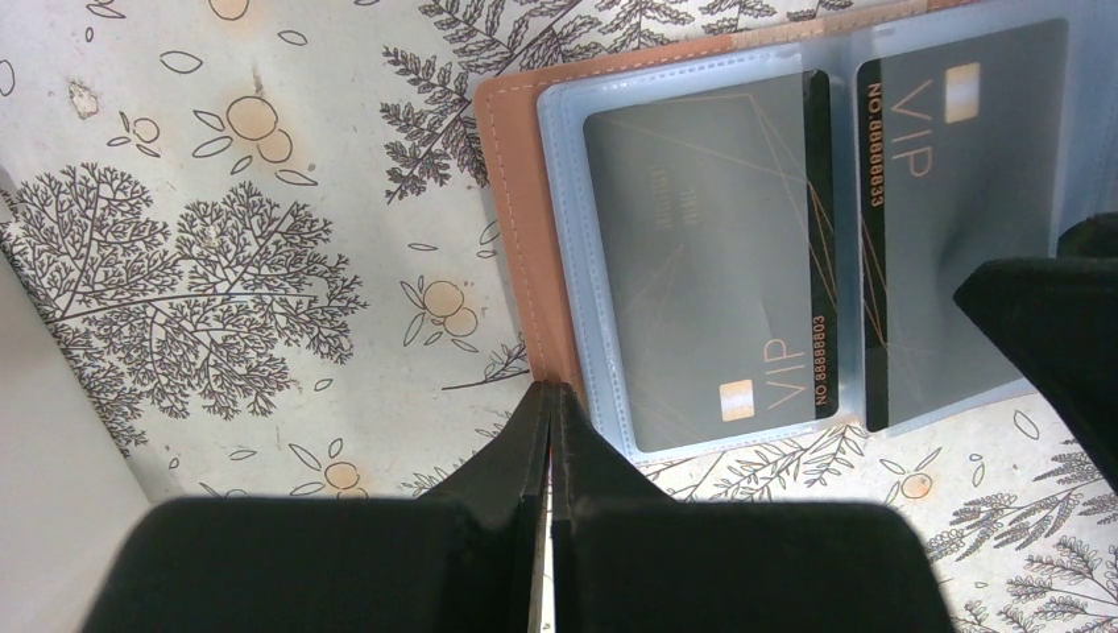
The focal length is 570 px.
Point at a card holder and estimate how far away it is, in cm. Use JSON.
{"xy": [794, 181], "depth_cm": 12.6}
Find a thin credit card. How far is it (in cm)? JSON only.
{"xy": [960, 102], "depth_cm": 12.2}
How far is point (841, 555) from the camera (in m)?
0.031
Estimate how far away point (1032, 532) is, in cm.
17.7
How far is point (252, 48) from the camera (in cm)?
12.4
